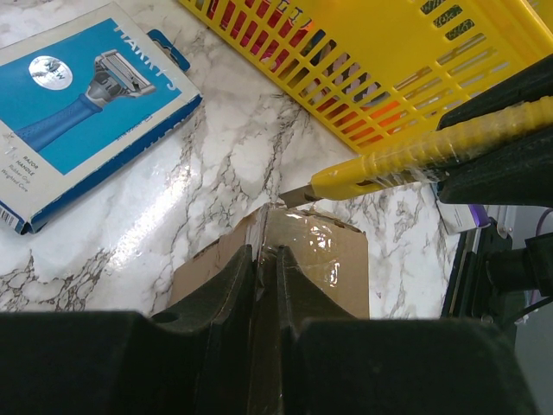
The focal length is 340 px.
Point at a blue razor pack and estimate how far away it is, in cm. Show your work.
Position in the image: (87, 98)
Edges: (19, 43), (115, 170)
Span in pixels = sqrt((115 - 19)^2 + (170 - 43)^2) = 159 px
Physical span: about 12.1 cm
Distance = focal length * physical span / span in pixels = 340 * 12.1 / 159 = 25.9 cm
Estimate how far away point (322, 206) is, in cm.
41.1
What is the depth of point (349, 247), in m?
0.169
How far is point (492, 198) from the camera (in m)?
0.095
